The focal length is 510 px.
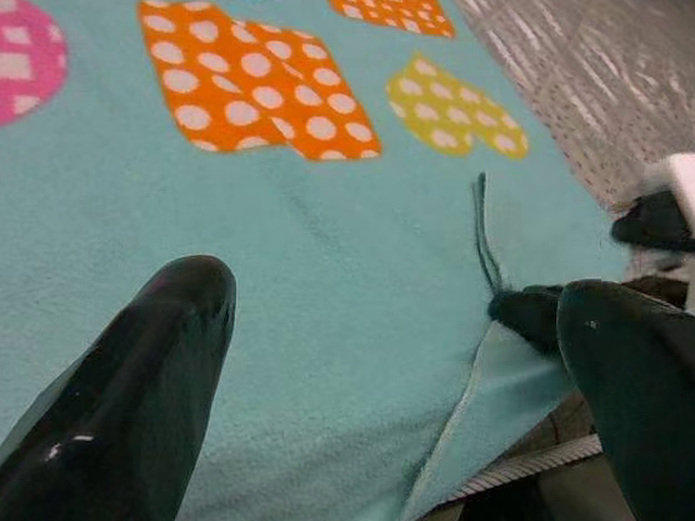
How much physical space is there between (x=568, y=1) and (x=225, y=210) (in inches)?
28.61

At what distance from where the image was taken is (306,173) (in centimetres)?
28.5

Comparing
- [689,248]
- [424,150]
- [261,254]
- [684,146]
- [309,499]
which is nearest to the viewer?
[689,248]

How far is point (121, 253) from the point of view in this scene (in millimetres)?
212

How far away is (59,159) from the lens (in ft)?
0.752

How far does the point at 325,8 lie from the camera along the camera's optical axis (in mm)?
413

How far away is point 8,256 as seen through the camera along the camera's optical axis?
194mm

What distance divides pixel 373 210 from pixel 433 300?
0.062 meters

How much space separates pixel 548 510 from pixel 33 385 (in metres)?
0.311

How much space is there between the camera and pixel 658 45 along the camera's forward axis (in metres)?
0.794

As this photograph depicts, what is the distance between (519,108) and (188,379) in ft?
1.430

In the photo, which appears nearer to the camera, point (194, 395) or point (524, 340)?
point (194, 395)

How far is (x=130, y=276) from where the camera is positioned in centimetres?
20.7

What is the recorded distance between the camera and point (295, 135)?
0.989 feet

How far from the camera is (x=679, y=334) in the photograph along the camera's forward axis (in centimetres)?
6.9

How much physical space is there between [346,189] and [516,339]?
0.406 feet

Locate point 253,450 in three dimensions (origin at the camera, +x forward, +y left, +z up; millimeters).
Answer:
(188, 34, -70)

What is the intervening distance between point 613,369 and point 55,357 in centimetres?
17.4

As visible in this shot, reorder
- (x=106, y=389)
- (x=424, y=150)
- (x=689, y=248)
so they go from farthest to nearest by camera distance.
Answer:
(x=424, y=150), (x=689, y=248), (x=106, y=389)

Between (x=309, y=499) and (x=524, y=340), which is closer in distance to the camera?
(x=309, y=499)

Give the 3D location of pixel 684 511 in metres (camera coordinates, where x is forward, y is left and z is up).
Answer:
(0.065, -0.044, -0.033)

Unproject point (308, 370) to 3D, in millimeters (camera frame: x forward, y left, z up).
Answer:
(212, 16, -46)

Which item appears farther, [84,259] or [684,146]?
[684,146]
